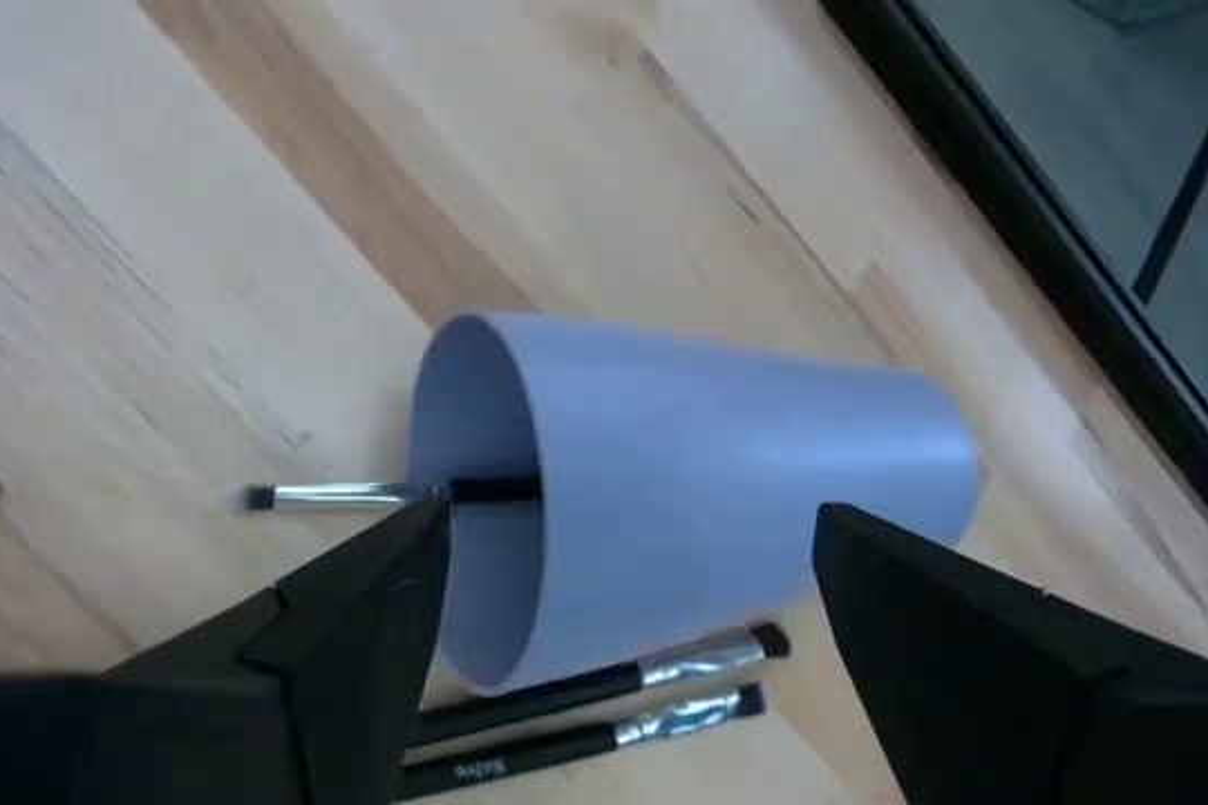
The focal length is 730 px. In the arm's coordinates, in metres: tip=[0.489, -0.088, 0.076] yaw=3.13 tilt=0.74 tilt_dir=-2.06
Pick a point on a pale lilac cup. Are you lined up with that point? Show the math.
Pale lilac cup: pixel (712, 504)
Where the gripper would land, going straight down: (598, 538)
Gap right in the picture ≈ 0.025 m
Gap up in the picture ≈ 0.008 m
Picture right, in the arm's axes = (cos(yaw), sin(yaw)) = (cos(3.13), sin(3.13)) = (-1.000, 0.012)
Picture up, in the arm's axes = (-sin(yaw), cos(yaw)) = (-0.012, -1.000)
Move = gap right * picture right + gap up * picture up = 0.025 * (-1.000, 0.012) + 0.008 * (-0.012, -1.000) = (-0.025, -0.008) m
New position = tip + move = (0.489, -0.088) + (-0.025, -0.008) = (0.464, -0.096) m
Distance to move = sqrt((-0.025)^2 + (-0.008)^2) = 0.026 m
Lined up (within 0.02 m)? 0.026 >= 0.02, so no
